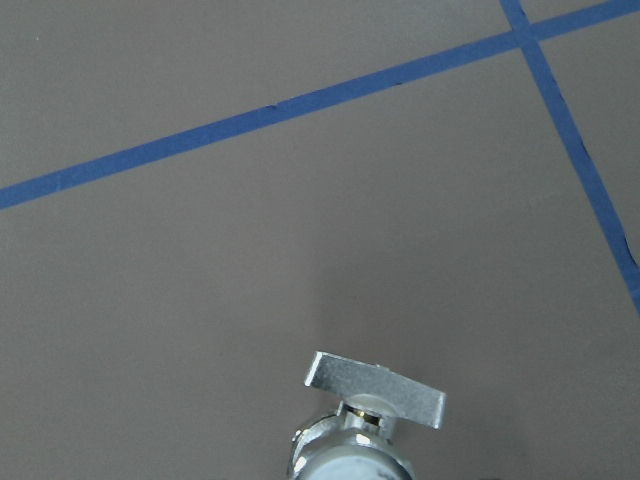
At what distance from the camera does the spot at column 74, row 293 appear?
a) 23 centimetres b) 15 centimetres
a) 23 centimetres

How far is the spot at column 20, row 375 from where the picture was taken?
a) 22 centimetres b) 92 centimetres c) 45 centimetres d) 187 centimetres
a) 22 centimetres

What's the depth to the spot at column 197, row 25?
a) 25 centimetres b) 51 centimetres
a) 25 centimetres

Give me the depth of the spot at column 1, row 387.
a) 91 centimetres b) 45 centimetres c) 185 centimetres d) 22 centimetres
d) 22 centimetres

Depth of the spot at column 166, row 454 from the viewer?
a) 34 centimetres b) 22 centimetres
b) 22 centimetres

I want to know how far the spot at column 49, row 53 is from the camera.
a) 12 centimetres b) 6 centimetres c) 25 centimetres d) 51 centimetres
c) 25 centimetres

